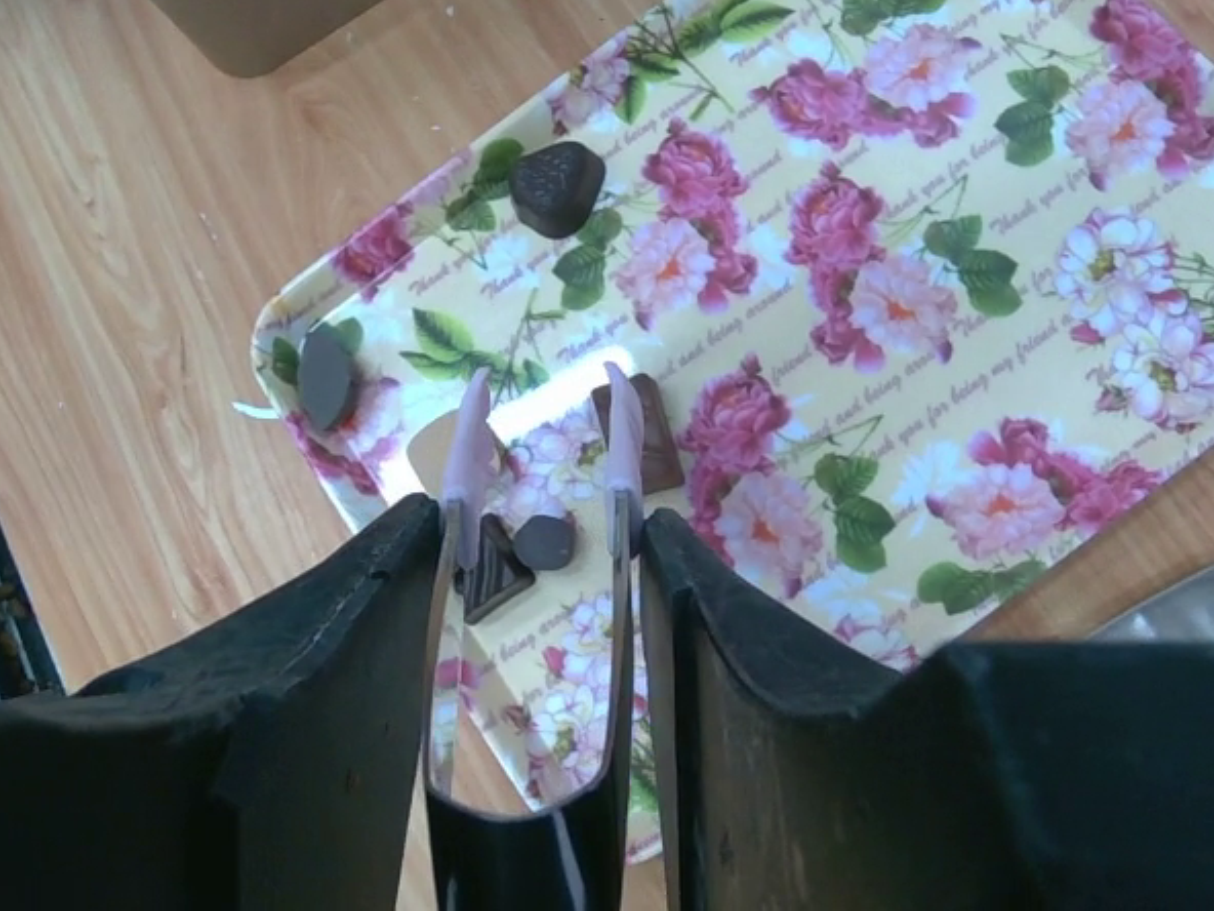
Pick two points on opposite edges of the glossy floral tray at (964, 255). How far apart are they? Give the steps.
True size: about 21.4 cm
Opposite edges: (610, 43), (1014, 591)
Size in the image = sqrt((1014 - 610)^2 + (591 - 43)^2) = 681 px
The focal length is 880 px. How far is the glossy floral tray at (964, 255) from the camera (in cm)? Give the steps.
Distance = focal length * true size / size in the image = 880 * 21.4 / 681 = 27.7 cm
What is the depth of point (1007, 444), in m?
0.264
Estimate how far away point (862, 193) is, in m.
0.284
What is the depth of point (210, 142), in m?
0.333
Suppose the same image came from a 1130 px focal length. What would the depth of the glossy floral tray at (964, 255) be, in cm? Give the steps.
Distance = focal length * true size / size in the image = 1130 * 21.4 / 681 = 35.5 cm
